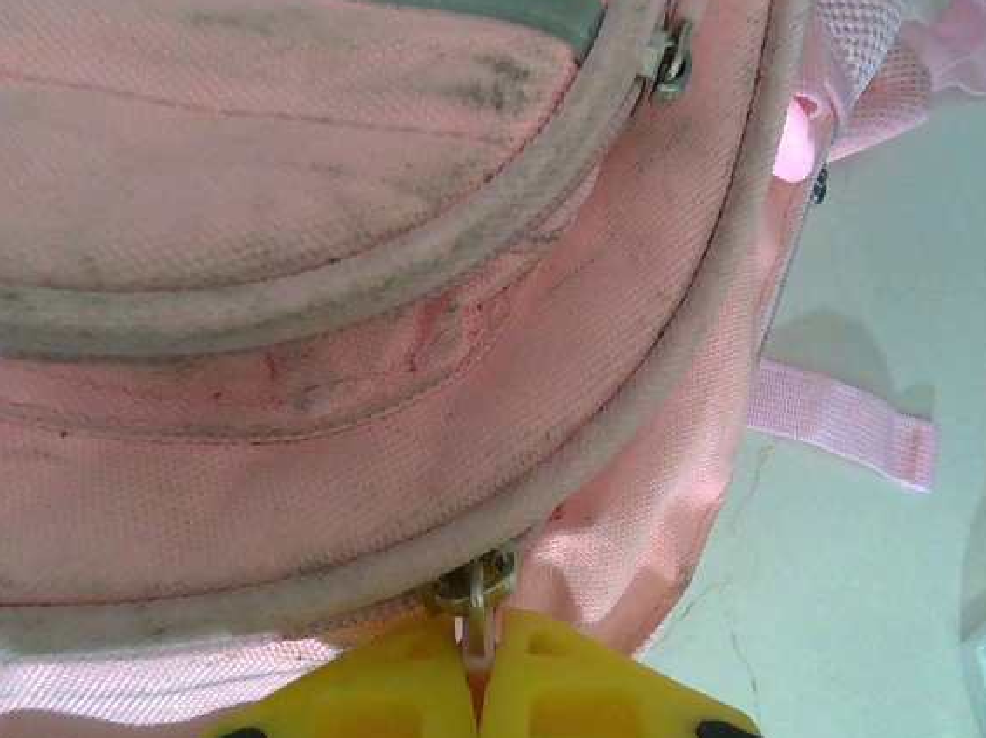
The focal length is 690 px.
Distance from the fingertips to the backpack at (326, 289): 5.4 cm.
